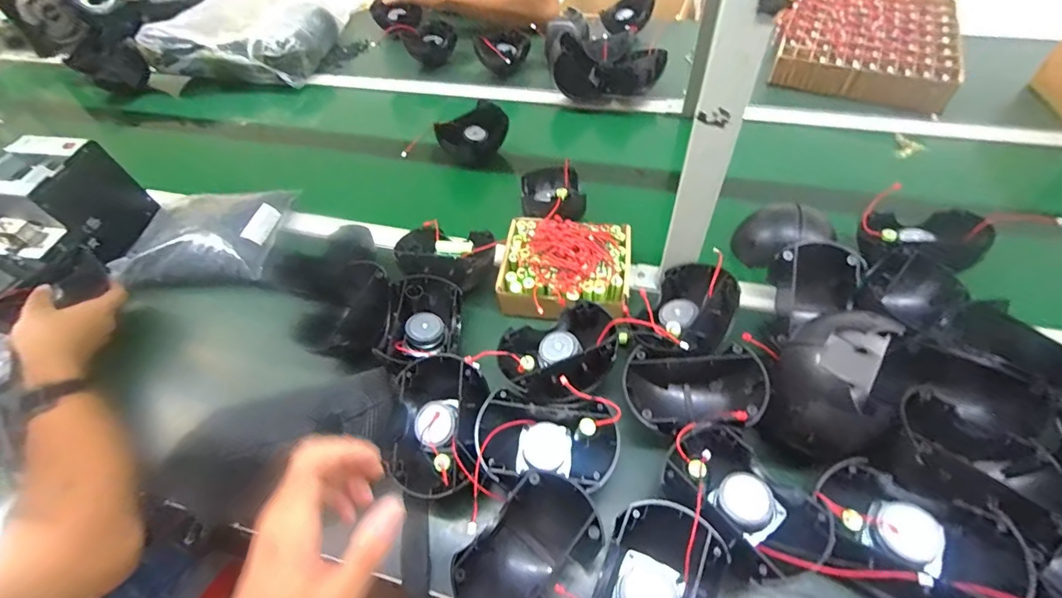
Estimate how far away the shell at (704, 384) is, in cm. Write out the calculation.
Opposite edges: (623, 390), (770, 387)
Physical size ≈ 15.4 cm
Size in pixels = sqrt((770 - 623)^2 + (390 - 387)^2) = 147 px
Focal length ≈ 460 px
Distance from the camera = focal length * physical size / size in pixels = 460 * 15.4 / 147 = 48.2 cm
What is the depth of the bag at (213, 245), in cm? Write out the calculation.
Opposite edges: (107, 265), (297, 192)
Physical size ≈ 32.0 cm
Size in pixels = sqrt((297 - 107)^2 + (265 - 192)^2) = 204 px
Distance from the camera = focal length * physical size / size in pixels = 460 * 32.0 / 204 = 72.2 cm
